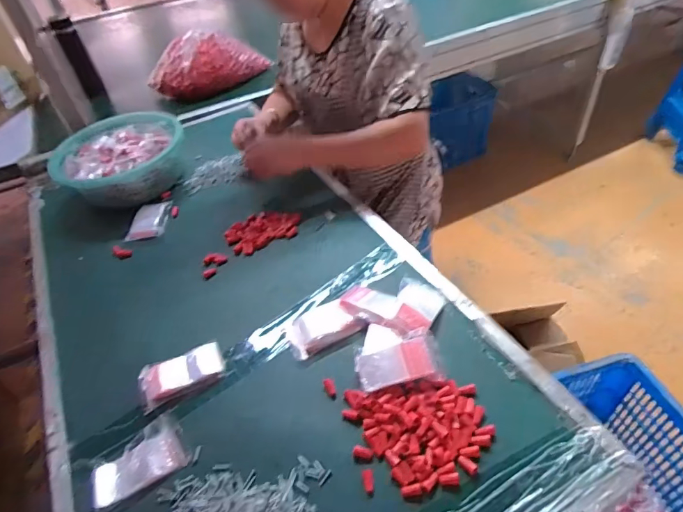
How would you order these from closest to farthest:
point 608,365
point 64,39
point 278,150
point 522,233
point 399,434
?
point 399,434, point 278,150, point 608,365, point 64,39, point 522,233

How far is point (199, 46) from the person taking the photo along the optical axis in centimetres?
129.2

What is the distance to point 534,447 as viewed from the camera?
52.3 centimetres

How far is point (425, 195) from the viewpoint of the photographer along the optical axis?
3.676ft

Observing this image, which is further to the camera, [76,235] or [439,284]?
[76,235]

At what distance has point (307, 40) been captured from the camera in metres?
1.014

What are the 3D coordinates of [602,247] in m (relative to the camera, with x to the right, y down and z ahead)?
(1.009, -0.034, 1.690)

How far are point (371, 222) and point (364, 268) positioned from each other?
0.126 m

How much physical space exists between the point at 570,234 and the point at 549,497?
156.8 cm

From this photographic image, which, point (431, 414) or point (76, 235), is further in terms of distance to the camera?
point (76, 235)

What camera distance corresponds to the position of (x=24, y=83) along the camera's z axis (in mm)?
1433

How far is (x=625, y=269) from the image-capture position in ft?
5.458

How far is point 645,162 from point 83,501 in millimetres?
2522

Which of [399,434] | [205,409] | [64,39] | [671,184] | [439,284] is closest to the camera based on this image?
[399,434]

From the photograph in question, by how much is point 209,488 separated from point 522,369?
0.422 m

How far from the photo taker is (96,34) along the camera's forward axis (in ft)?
6.623

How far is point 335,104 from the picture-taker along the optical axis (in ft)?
3.236

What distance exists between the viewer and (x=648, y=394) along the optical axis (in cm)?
102.1

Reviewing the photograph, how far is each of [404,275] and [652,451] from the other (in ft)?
2.726

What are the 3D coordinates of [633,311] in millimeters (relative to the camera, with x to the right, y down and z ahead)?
(1061, 200, 1585)

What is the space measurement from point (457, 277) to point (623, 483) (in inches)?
49.66

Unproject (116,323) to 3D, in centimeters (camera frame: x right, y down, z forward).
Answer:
(-39.2, 11.8, 77.4)

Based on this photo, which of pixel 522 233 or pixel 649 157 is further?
pixel 649 157
